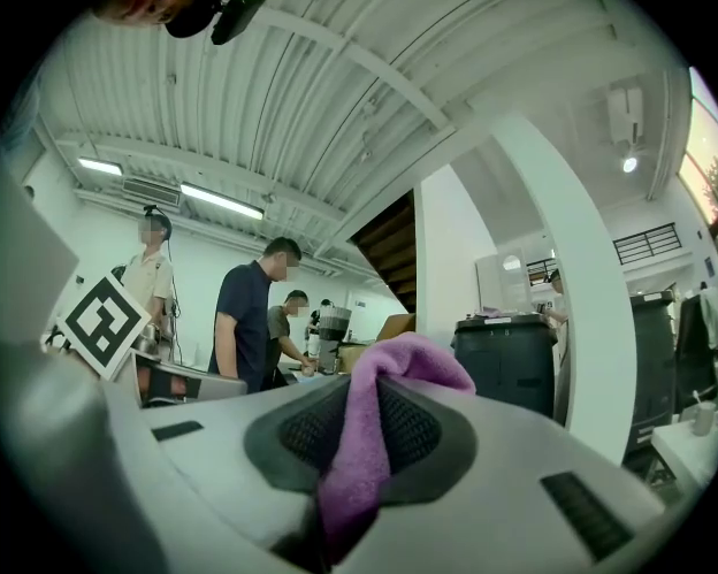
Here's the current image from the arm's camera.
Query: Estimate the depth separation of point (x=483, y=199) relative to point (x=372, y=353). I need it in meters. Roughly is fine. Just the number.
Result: 2.6
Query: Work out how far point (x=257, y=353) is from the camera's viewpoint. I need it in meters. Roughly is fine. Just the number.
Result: 0.7
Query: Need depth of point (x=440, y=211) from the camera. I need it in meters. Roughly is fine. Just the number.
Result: 1.6
